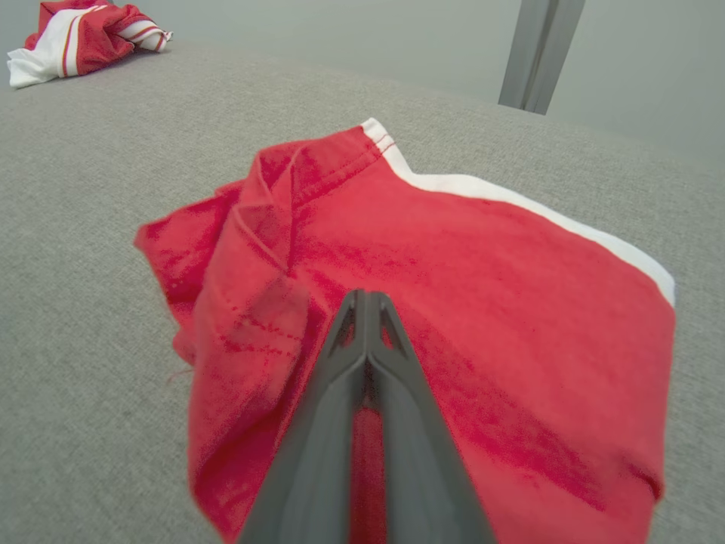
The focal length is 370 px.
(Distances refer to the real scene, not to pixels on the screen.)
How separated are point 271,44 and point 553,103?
0.54 meters

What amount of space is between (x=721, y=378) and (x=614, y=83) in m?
0.52

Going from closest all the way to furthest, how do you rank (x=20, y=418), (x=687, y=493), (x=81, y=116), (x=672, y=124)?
(x=687, y=493) < (x=20, y=418) < (x=81, y=116) < (x=672, y=124)

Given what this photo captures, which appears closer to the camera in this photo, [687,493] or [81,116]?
[687,493]

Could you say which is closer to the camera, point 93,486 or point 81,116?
point 93,486

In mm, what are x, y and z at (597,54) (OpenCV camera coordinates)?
(319, -294, 499)

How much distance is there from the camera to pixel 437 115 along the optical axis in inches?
11.55

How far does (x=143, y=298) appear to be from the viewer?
0.18m

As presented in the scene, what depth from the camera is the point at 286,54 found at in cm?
73.7

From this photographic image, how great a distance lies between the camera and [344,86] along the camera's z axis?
1.112 ft

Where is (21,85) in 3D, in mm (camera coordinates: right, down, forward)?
(-369, -203, 379)

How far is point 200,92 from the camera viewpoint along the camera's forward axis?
333mm

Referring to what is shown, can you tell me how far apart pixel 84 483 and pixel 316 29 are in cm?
75.7

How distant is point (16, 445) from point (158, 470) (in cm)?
6.5

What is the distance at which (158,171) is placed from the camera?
246 millimetres

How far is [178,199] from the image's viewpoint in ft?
0.74

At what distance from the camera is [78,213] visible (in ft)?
0.73

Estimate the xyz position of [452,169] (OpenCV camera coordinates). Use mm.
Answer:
(57, -64, 236)

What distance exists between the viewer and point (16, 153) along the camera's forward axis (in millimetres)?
275

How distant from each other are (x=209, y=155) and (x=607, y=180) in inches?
10.28

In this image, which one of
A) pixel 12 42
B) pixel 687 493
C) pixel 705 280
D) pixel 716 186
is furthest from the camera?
pixel 12 42

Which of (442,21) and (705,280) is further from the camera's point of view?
(442,21)

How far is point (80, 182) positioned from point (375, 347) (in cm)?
26.0
